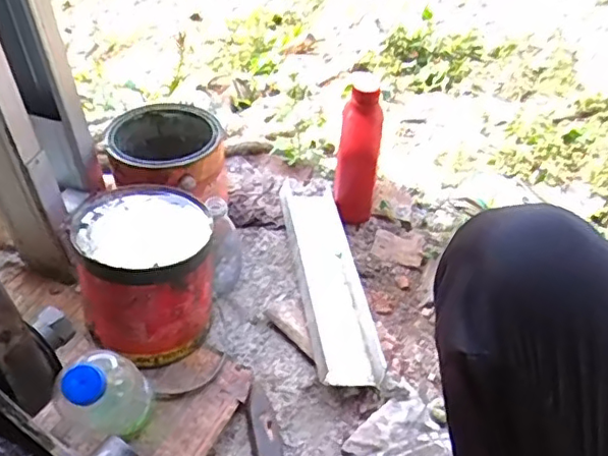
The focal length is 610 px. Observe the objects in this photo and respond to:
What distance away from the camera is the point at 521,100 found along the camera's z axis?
118.7cm

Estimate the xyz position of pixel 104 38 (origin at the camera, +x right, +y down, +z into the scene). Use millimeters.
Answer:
(-573, -546, 1771)

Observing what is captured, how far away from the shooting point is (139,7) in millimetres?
1836

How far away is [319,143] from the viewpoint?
1.162 metres

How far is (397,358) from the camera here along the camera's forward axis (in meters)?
0.775

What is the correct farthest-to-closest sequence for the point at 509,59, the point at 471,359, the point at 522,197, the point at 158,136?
the point at 509,59
the point at 522,197
the point at 158,136
the point at 471,359

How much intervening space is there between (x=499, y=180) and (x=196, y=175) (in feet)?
1.827

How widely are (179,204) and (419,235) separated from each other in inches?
15.89

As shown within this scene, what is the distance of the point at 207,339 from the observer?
0.757m

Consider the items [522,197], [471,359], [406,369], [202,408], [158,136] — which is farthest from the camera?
[522,197]

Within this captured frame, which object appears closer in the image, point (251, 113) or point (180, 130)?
point (180, 130)

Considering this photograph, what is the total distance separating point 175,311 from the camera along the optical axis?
66.6 centimetres

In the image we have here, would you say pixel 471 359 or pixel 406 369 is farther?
pixel 406 369

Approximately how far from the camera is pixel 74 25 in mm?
1810

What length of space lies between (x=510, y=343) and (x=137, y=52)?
159.4 cm

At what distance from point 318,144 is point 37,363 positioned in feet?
2.496

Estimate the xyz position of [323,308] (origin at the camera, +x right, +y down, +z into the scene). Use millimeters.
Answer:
(28, 118, 879)

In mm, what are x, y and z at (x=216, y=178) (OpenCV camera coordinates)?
(-115, -65, 804)

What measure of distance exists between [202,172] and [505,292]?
1.574ft

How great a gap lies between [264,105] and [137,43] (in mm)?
616

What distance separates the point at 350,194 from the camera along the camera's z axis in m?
0.881

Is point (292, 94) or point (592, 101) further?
point (292, 94)

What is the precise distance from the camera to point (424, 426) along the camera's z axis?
0.691m
